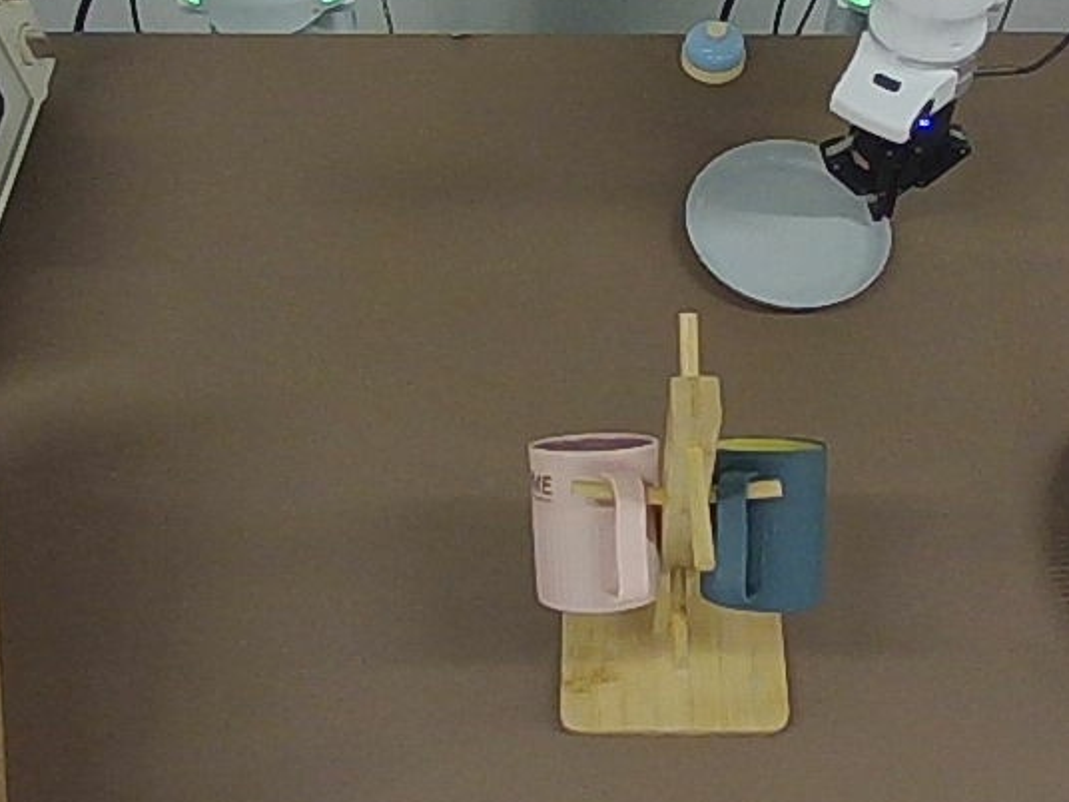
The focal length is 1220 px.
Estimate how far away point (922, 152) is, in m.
1.025
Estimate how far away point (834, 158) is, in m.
1.033
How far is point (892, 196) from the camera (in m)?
1.080
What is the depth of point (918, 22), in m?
0.881
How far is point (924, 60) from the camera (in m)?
0.905
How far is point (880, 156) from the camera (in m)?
1.029
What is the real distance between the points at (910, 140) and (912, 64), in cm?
9.0
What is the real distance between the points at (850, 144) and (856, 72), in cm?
11.3
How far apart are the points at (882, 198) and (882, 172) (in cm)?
4.6
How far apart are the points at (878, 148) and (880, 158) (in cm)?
1.2
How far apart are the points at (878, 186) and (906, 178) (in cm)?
2.5
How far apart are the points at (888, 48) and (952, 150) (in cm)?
16.9
